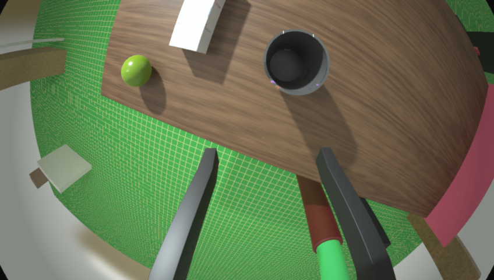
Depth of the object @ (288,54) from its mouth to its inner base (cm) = 9.3
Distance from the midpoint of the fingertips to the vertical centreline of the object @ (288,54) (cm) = 7.2
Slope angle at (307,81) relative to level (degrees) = 86
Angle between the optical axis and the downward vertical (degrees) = 23
